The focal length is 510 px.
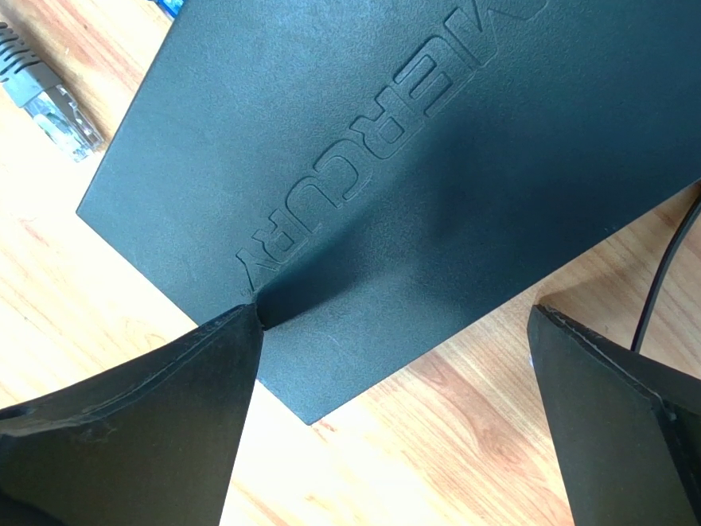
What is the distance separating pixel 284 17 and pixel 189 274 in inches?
3.21

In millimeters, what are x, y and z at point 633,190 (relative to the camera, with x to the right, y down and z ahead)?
(56, -14, 96)

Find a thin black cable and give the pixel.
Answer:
(668,251)

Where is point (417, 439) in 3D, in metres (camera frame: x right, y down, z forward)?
(0.026, 0.067, 0.193)

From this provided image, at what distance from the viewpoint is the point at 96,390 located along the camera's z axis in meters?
0.090

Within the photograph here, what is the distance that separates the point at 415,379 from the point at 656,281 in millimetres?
85

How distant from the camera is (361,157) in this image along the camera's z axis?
11.6cm

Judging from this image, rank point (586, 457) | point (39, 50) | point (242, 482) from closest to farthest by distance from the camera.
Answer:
point (586, 457) → point (39, 50) → point (242, 482)

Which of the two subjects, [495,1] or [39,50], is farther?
[39,50]

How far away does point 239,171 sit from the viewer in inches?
5.19

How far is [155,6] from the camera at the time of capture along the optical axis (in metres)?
0.147

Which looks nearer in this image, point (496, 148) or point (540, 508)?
point (496, 148)

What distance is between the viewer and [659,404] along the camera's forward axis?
7.4cm

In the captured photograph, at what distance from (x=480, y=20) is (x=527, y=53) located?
1.1 cm

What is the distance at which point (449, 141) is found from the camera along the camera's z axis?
0.349 ft

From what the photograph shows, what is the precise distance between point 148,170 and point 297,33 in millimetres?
61

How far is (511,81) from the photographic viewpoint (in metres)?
0.096

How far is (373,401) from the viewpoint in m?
0.192
